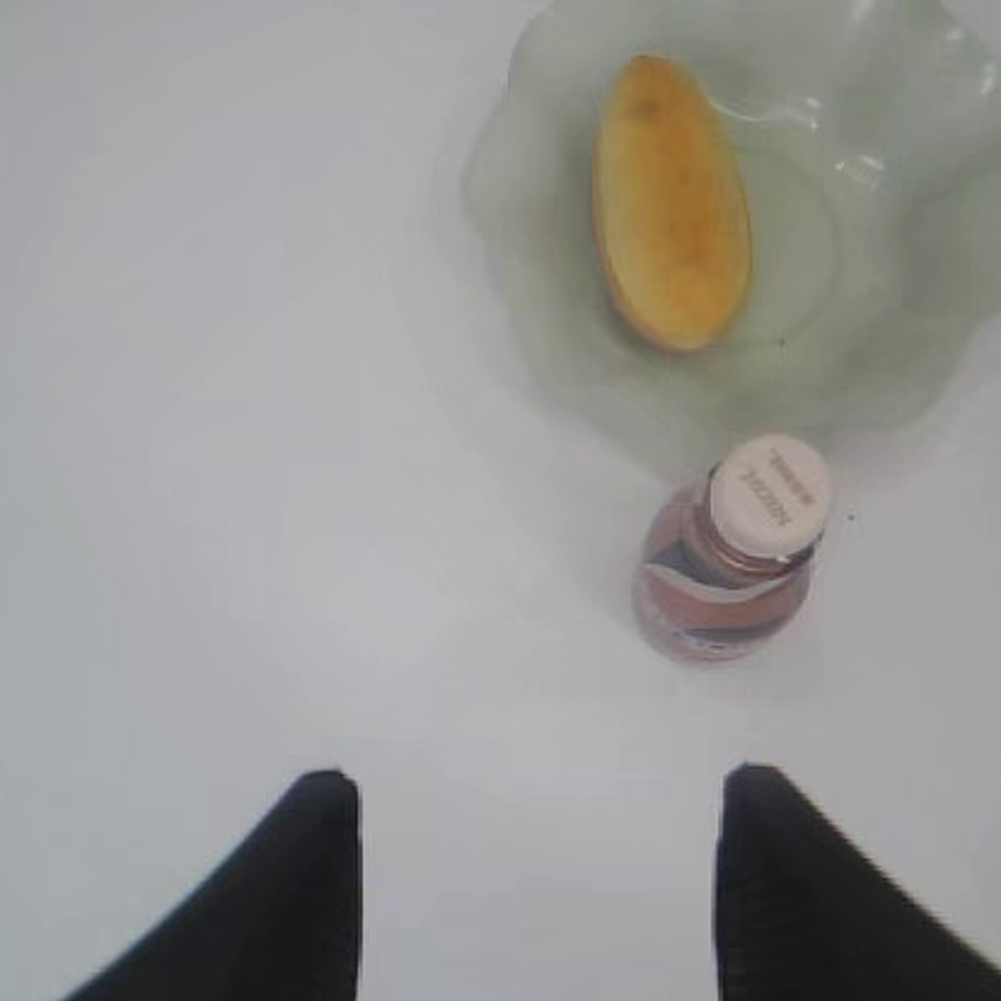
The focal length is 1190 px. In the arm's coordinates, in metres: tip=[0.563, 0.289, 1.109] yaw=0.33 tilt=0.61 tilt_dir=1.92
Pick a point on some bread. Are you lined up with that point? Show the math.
Bread: at (668, 199)
Going straight down, the gripper lands at: (535, 835)
Gap right in the picture ≈ 0.047 m
Gap up in the picture ≈ 0.231 m
Picture right, in the arm's axes = (cos(yaw), sin(yaw)) = (cos(0.33), sin(0.33)) = (0.946, 0.324)
Picture up, in the arm's axes = (-sin(yaw), cos(yaw)) = (-0.324, 0.946)
Move = gap right · picture right + gap up · picture up = 0.047 · (0.946, 0.324) + 0.231 · (-0.324, 0.946) = (-0.030, 0.234) m
New position = tip + move = (0.563, 0.289) + (-0.030, 0.234) = (0.533, 0.523) m
Distance to move = √((-0.030)² + 0.234²) = 0.236 m
Lined up (within 0.02 m)? 0.236 ≥ 0.02, so no
